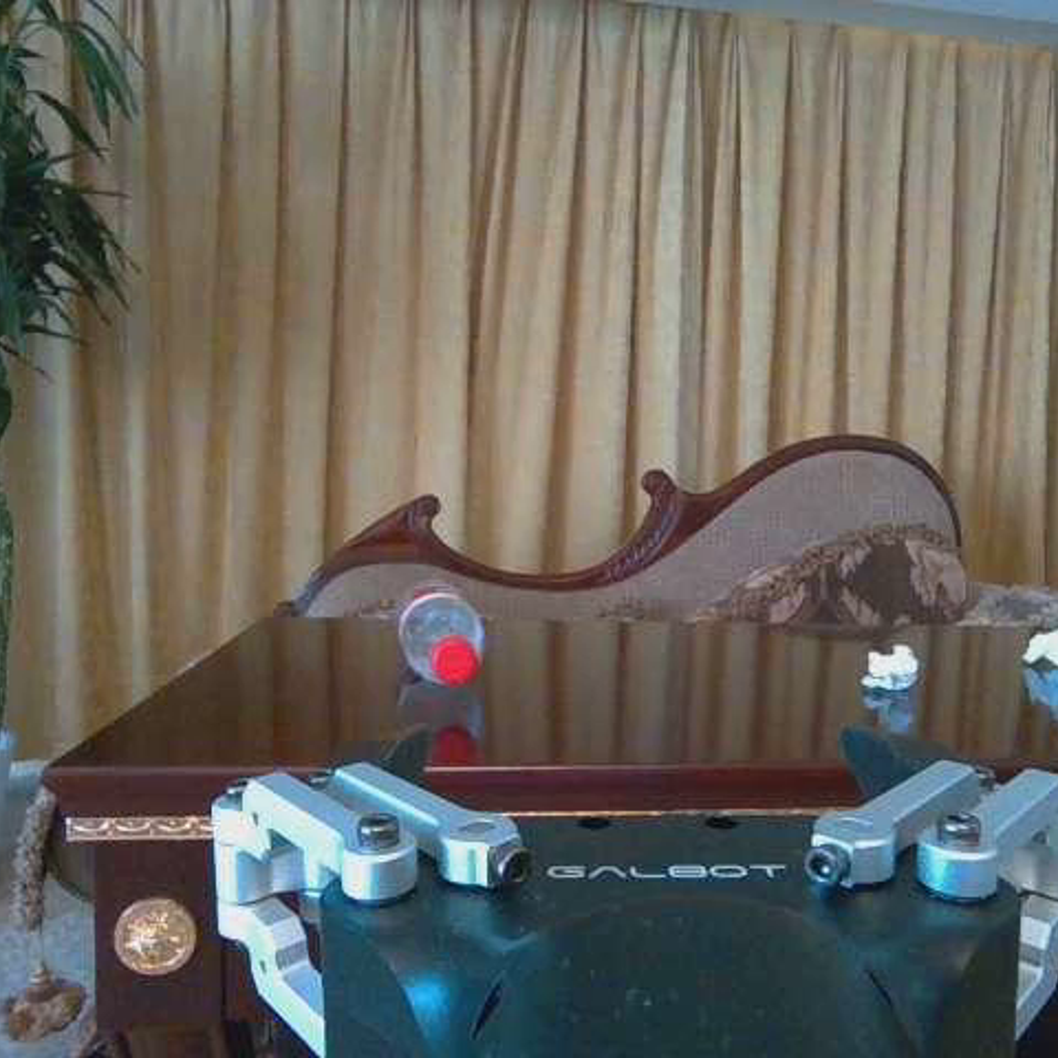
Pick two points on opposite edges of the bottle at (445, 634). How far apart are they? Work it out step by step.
Actual span ≈ 6.3 cm
Edges: (400, 634), (483, 634)
Span in pixels = 483 - 400 = 83 px
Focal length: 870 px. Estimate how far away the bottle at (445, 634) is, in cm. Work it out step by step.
Distance = focal length · actual span / span in pixels = 870 · 6.3 / 83 = 66.0 cm
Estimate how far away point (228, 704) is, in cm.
59.6
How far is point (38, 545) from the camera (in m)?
2.411
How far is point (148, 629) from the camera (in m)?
2.446
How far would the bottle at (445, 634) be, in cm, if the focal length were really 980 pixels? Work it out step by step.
Distance = focal length · actual span / span in pixels = 980 · 6.3 / 83 = 74.4 cm
